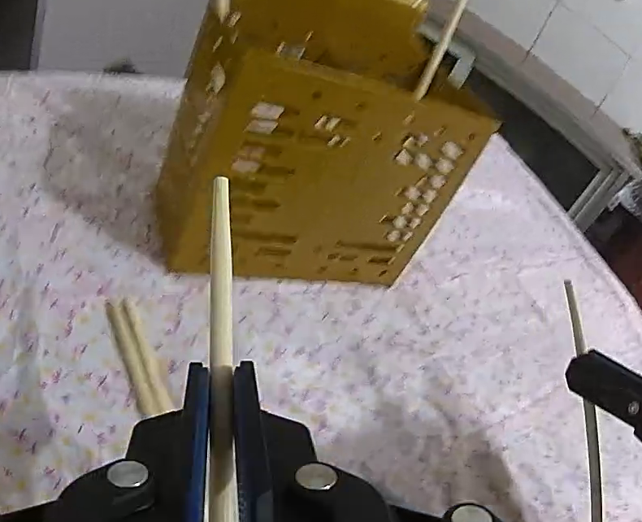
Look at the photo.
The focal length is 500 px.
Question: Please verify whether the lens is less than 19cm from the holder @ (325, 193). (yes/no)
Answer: no

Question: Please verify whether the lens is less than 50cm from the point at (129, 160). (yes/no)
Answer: yes

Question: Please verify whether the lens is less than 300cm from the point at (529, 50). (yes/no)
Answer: yes

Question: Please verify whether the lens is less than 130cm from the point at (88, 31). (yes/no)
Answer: yes

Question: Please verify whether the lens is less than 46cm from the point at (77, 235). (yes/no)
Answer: yes

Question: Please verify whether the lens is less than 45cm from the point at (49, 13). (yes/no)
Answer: no

